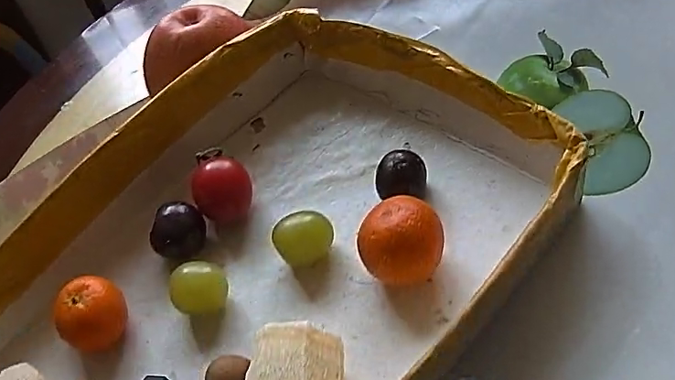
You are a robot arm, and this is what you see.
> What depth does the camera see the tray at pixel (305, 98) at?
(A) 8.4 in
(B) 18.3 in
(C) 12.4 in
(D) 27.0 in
C
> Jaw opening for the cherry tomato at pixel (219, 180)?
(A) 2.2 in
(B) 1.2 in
B
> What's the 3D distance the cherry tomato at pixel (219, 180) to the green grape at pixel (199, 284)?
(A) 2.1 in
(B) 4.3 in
A
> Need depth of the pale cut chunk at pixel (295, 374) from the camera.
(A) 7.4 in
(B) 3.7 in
A
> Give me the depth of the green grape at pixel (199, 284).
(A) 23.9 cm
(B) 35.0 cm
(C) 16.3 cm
A
